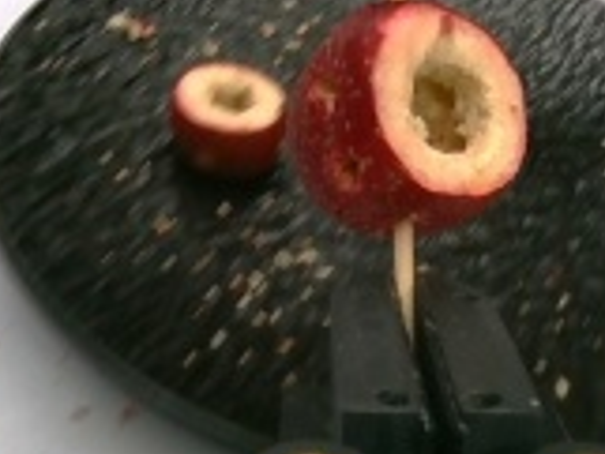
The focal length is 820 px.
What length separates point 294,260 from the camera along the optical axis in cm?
18.9

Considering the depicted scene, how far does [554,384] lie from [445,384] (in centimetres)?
9.9

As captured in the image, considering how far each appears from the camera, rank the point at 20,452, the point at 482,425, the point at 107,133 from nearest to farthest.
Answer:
the point at 482,425
the point at 20,452
the point at 107,133

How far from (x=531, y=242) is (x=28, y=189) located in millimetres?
122

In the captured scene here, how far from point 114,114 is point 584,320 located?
0.414 feet

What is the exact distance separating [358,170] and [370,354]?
0.02 metres

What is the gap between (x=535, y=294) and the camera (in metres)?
0.19

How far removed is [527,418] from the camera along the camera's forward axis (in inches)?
2.85

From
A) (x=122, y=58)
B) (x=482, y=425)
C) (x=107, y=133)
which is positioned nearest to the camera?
(x=482, y=425)

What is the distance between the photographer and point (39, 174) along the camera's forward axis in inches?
7.23

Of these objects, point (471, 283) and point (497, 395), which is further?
point (471, 283)

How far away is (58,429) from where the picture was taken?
161mm

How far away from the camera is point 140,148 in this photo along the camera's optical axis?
0.676 feet

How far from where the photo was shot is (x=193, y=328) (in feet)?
0.54

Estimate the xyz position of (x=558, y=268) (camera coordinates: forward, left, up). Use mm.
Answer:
(201, -63, -10)

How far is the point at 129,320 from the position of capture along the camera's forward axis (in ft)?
0.52

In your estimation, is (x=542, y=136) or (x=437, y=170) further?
(x=542, y=136)

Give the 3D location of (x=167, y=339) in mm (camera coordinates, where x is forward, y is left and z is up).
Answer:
(158, 26, -22)

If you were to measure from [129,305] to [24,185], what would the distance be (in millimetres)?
39

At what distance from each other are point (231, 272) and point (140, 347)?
0.114 ft

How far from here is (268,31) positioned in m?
0.25

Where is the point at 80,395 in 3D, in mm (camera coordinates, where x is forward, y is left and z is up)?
(167, 46, -35)

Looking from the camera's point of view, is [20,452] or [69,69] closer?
[20,452]
